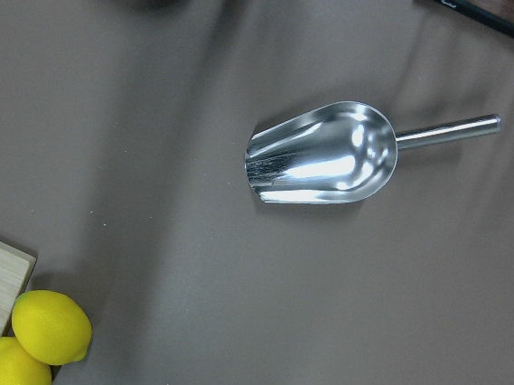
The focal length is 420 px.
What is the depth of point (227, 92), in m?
0.438
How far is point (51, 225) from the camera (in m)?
0.459
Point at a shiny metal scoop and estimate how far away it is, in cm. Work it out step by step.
Pixel: (331, 154)
Opposite edges: (357, 102), (386, 183)
Size in pixels = √((386 - 357)² + (183 - 102)²) = 86 px
Actual size ≈ 8.3 cm
Distance = focal length × actual size / size in pixels = 420 × 8.3 / 86 = 40.5 cm
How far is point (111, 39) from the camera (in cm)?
43.1
